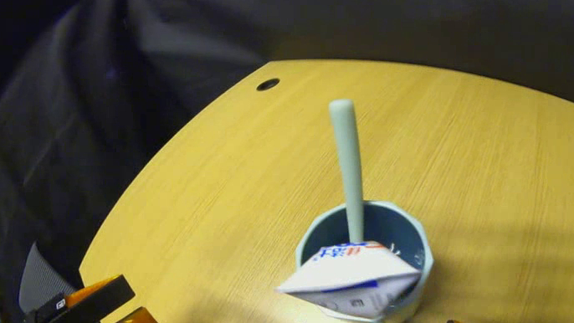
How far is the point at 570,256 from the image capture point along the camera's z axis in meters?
0.131

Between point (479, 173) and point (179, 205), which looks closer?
point (479, 173)

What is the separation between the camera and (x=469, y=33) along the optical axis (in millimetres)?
351

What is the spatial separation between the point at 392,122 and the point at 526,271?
28.6 centimetres

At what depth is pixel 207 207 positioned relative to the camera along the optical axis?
1.221ft

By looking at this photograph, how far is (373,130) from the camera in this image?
0.364 meters

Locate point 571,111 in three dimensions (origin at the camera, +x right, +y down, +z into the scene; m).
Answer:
(0.458, -0.146, 0.259)

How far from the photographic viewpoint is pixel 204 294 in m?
0.269

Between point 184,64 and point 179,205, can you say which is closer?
point 179,205

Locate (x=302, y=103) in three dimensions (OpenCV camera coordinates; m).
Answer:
(0.022, -0.121, 0.485)

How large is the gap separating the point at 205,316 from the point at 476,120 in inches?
18.09

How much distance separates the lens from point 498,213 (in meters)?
0.203

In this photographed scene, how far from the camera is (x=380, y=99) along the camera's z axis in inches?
16.63

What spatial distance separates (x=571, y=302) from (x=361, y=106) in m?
0.419

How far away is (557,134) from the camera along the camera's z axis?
24.1 centimetres

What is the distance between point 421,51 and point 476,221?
0.408m

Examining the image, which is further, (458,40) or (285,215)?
(458,40)
